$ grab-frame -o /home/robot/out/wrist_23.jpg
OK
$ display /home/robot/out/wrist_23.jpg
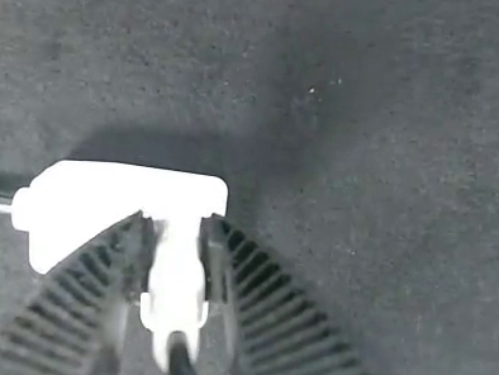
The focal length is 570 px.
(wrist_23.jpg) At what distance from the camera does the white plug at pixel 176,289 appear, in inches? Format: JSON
{"value_in": 4.6}

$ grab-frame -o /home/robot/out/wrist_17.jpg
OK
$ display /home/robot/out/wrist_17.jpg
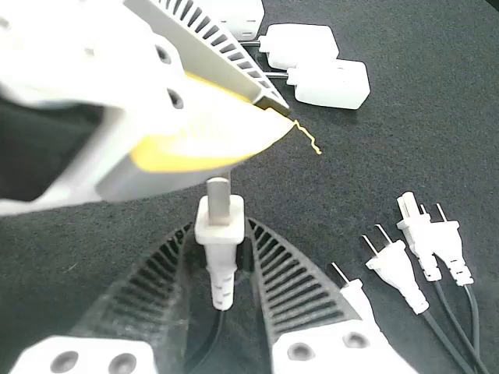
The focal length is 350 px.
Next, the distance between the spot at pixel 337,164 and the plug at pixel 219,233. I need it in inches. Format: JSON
{"value_in": 5.2}

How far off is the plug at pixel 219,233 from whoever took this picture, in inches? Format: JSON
{"value_in": 4.5}

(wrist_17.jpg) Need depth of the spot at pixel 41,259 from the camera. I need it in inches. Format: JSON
{"value_in": 6.4}

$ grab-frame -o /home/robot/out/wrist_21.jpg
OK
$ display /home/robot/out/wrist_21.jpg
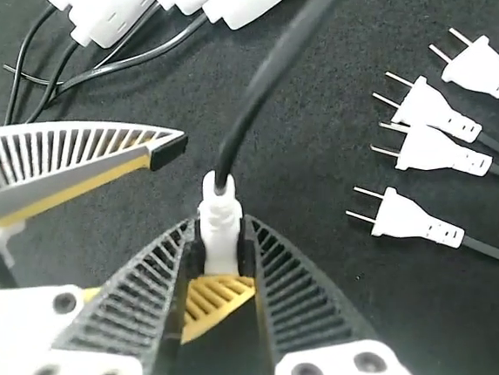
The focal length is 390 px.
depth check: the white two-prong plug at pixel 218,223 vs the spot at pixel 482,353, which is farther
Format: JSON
{"value": "spot at pixel 482,353"}

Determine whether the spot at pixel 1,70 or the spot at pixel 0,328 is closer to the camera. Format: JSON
{"value": "spot at pixel 0,328"}

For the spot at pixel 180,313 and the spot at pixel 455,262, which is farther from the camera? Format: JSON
{"value": "spot at pixel 455,262"}

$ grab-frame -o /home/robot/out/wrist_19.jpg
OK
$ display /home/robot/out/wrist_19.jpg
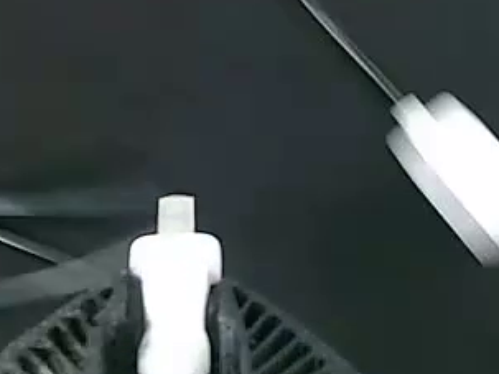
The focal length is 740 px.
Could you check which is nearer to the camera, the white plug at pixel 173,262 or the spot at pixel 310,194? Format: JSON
{"value": "white plug at pixel 173,262"}

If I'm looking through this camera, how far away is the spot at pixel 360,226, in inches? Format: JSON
{"value_in": 10.9}

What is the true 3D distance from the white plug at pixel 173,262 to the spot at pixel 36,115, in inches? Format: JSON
{"value_in": 6.1}

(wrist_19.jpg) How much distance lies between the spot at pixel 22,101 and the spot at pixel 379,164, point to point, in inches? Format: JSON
{"value_in": 5.3}

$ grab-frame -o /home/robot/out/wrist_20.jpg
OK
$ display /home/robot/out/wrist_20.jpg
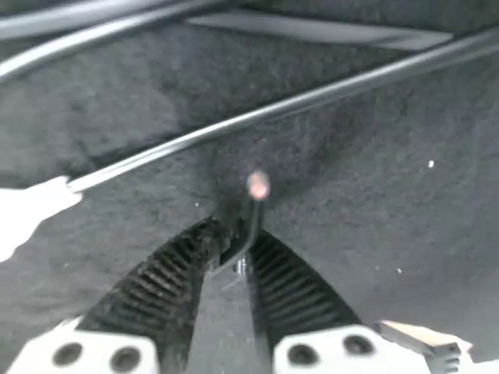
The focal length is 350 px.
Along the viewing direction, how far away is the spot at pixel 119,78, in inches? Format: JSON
{"value_in": 3.5}

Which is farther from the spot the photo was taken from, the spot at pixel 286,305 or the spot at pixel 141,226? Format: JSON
{"value": "spot at pixel 141,226"}

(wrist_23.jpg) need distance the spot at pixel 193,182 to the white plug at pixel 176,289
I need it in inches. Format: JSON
{"value_in": 1.4}

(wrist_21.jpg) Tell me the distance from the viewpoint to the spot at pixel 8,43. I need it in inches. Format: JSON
{"value_in": 9.6}

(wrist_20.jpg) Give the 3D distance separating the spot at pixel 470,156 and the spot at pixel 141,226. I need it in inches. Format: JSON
{"value_in": 4.5}

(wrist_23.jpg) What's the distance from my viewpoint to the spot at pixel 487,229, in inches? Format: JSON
{"value_in": 5.9}

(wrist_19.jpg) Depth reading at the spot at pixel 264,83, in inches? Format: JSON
{"value_in": 11.3}

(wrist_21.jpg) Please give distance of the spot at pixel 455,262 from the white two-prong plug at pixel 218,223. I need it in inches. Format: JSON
{"value_in": 4.7}

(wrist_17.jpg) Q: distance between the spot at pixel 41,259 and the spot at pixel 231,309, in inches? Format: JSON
{"value_in": 3.6}

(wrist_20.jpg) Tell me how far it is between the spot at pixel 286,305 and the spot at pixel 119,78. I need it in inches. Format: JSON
{"value_in": 2.8}

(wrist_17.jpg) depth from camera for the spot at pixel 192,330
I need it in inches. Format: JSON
{"value_in": 6.7}

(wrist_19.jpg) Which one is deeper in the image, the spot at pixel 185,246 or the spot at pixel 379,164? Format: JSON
{"value": "spot at pixel 379,164"}

